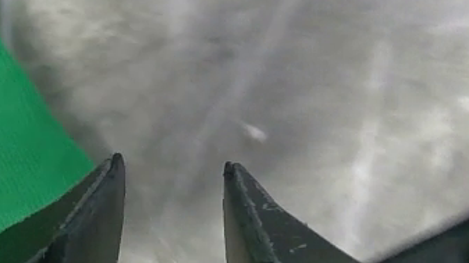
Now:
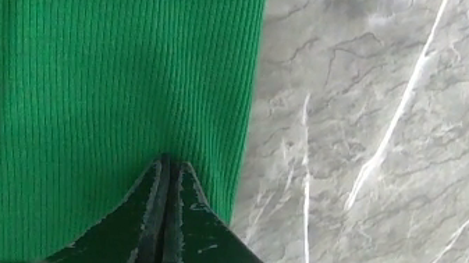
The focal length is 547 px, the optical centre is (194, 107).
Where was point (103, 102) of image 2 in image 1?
out of view
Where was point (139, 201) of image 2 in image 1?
on the gripper
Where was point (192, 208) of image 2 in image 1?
on the gripper
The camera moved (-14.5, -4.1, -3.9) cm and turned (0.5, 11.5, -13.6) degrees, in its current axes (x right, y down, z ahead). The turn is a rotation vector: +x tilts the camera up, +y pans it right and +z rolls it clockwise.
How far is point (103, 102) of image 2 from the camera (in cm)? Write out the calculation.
Match in image 1: out of view, so can't triangulate
Estimated depth ≈ 14.2 cm
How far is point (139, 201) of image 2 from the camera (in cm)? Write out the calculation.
Match in image 1: it moves with the camera, so can't triangulate
Estimated depth ≈ 11.0 cm
